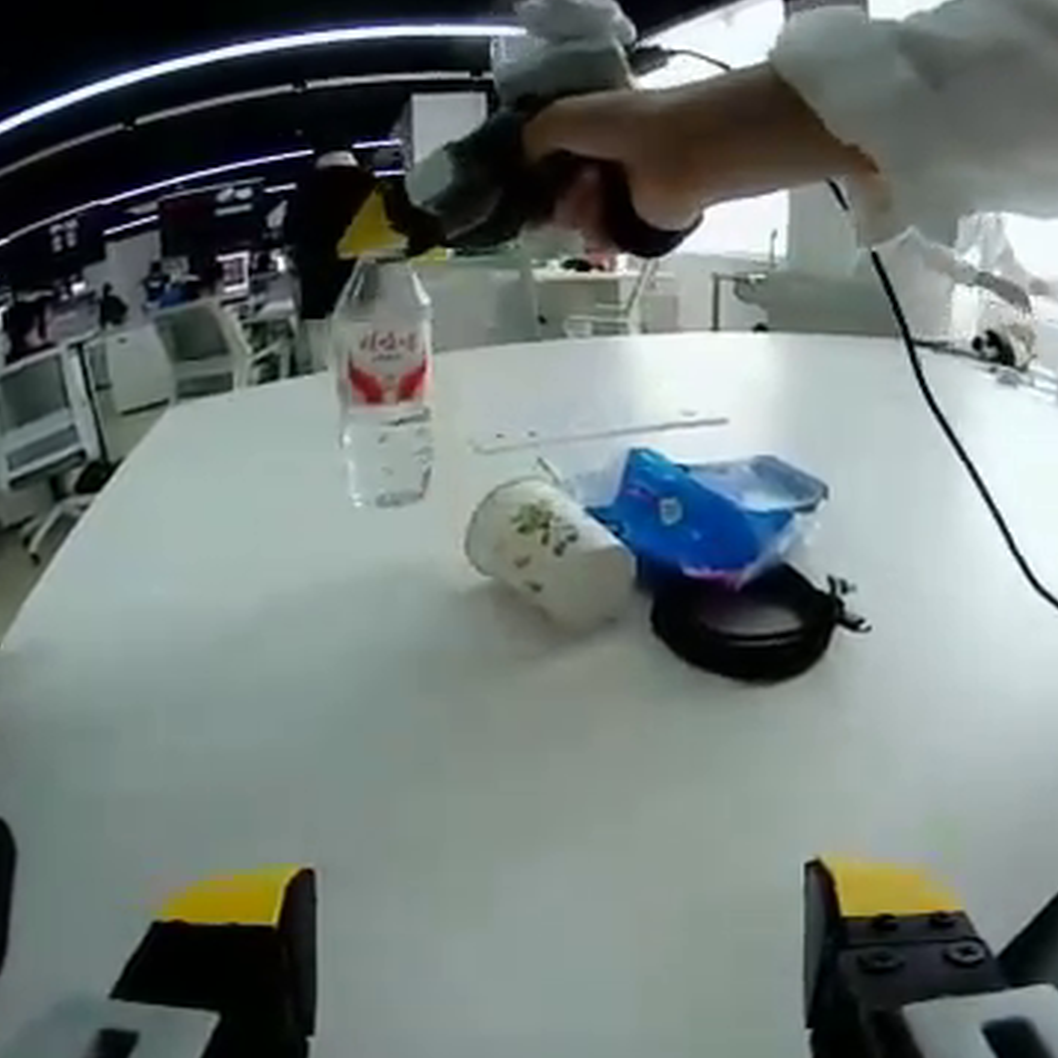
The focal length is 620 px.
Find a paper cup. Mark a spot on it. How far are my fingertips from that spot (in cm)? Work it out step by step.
Where the fingertips would meet: pixel (547, 836), depth ~ 12.4 cm
Paper cup: pixel (530, 536), depth ~ 33.8 cm
Forward = object depth - fingertip depth = 33.8 - 12.4 = 21.4 cm
Right of the fingertips ~ -1.3 cm
Down from the fingertips ~ -8.3 cm
Straight-line distance = sqrt(forward**2 + right**2 + down**2) = sqrt(21.4**2 + (-1.3)**2 + (-8.3)**2) = 23.0 cm
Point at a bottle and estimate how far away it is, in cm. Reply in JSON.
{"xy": [379, 323], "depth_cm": 32.2}
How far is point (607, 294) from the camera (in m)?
3.476
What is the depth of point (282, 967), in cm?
7.3
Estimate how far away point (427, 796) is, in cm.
25.0
